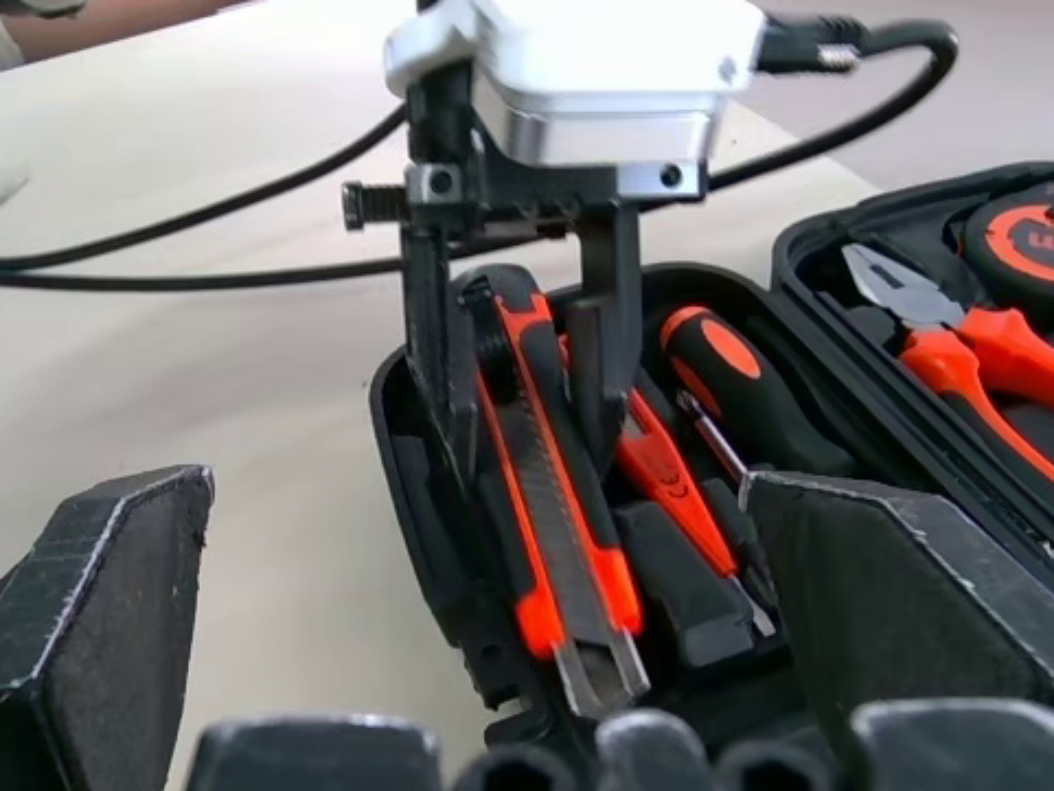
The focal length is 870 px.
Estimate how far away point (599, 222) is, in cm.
21.7
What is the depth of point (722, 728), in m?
0.21
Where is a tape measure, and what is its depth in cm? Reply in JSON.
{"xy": [1048, 253], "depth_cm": 29.1}
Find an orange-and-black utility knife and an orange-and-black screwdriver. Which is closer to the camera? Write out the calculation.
Orange-and-black utility knife: at (535, 478), depth ≈ 22.6 cm
Orange-and-black screwdriver: at (717, 362), depth ≈ 27.4 cm
Compare the depths: 22.6 < 27.4
Closer to the camera: orange-and-black utility knife
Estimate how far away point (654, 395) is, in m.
0.28
